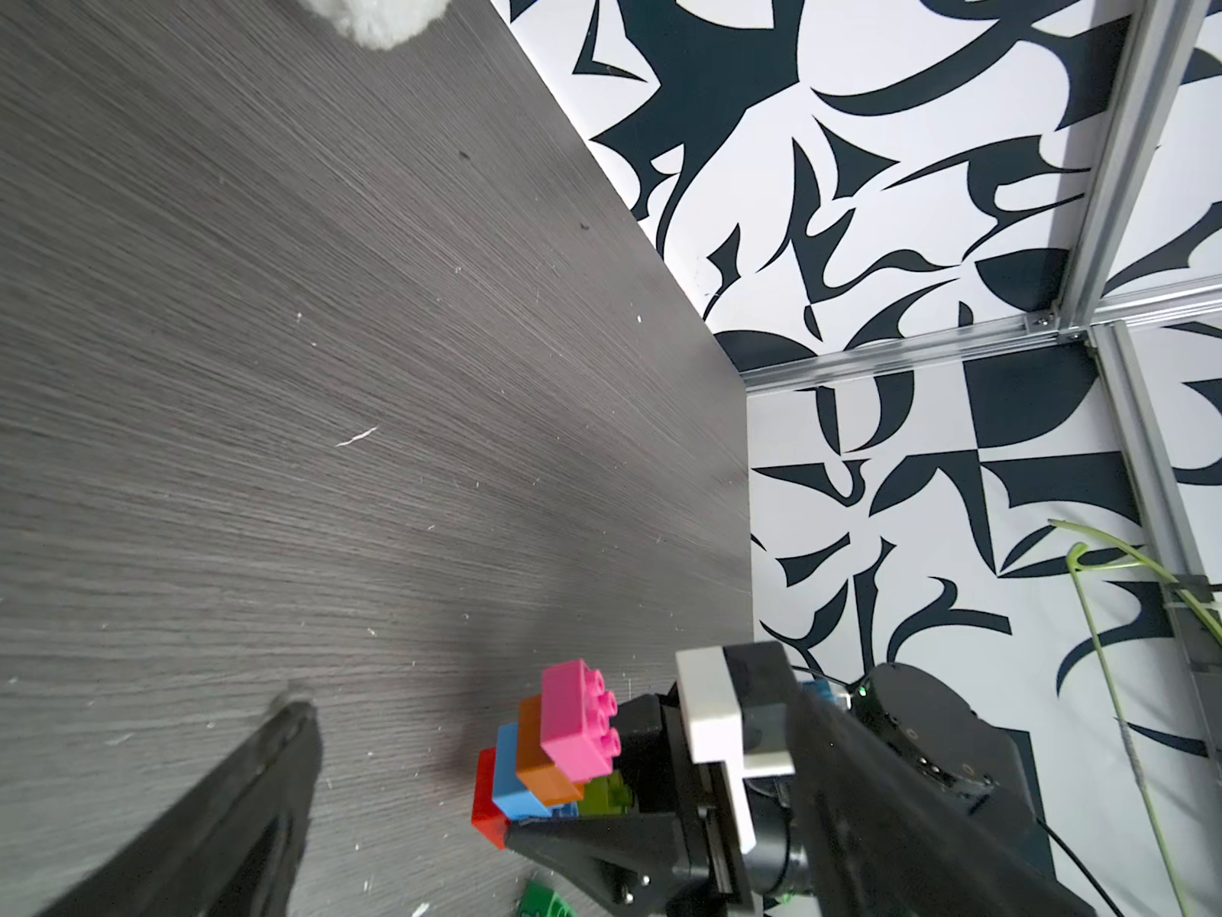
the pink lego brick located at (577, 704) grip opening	2.9 cm
